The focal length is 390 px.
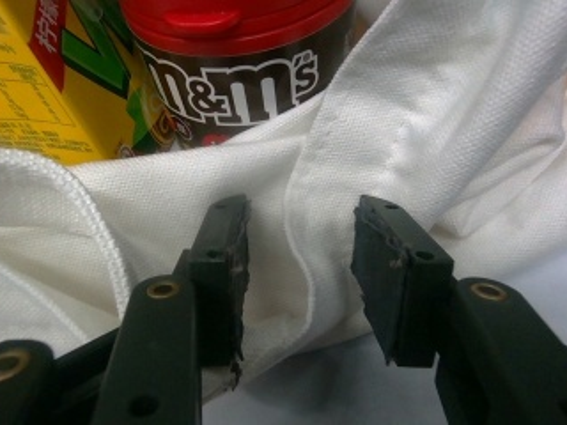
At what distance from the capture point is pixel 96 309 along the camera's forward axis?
91mm

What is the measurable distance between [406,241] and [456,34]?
0.051 metres

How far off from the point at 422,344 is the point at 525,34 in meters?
0.065

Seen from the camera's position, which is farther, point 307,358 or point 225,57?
point 307,358

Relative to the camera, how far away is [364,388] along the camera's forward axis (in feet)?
0.348

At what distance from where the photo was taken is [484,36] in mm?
88

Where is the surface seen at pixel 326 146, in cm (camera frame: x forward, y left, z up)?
(9.9, -1.1, 1.7)

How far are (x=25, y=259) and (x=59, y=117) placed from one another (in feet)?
0.140

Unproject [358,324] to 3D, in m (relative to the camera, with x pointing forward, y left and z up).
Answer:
(0.111, -0.021, -0.032)

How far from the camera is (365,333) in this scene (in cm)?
11.4

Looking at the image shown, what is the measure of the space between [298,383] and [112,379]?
0.229ft

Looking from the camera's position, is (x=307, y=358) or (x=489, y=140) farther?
(x=307, y=358)

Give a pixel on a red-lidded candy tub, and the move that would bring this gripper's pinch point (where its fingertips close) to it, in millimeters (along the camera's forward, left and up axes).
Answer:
(243, 54), offset (-26, 12, 42)

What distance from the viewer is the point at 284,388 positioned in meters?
0.107

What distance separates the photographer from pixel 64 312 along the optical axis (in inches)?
3.46

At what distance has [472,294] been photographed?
2.57 inches

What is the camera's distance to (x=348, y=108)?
0.095m

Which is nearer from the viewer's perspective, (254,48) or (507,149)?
(254,48)
